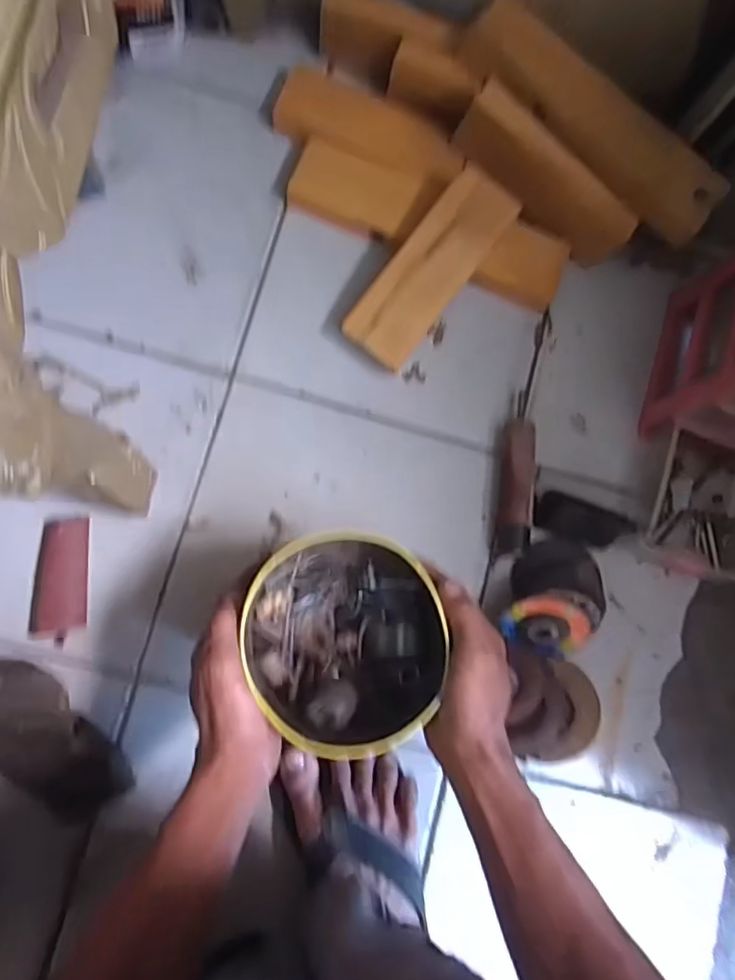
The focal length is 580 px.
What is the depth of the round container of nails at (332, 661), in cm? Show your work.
Edge pixels: (344, 533), (344, 761)
Real size ≈ 17.9 cm
Size in pixels = 761 - 533 = 228 px
Distance from the camera = focal length × real size / size in pixels = 580 × 17.9 / 228 = 45.5 cm
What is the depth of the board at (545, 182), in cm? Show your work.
Edge pixels: (468, 107), (615, 250)
Real size ≈ 20.8 cm
Size in pixels = √((615 - 468)² + (250 - 107)²) = 205 px
Distance from the camera = focal length × real size / size in pixels = 580 × 20.8 / 205 = 58.8 cm
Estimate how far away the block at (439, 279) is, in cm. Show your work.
Edge pixels: (496, 184), (366, 353)
Real size ≈ 21.4 cm
Size in pixels = √((496 - 366)² + (353 - 184)²) = 213 px
Distance from the camera = focal length × real size / size in pixels = 580 × 21.4 / 213 = 58.3 cm
